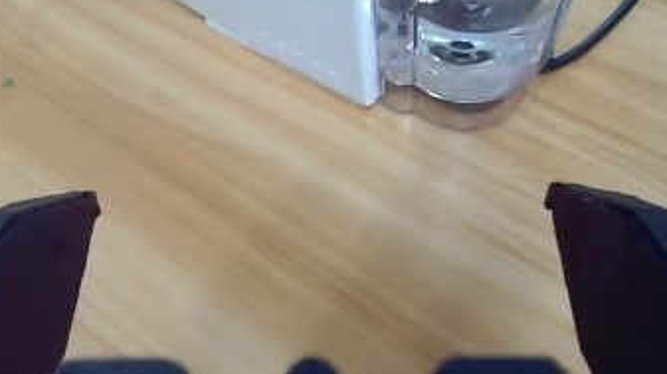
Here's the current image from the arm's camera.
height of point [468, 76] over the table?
40 millimeters
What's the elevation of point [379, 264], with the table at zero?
0 millimeters
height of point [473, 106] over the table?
18 millimeters
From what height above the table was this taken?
274 millimeters
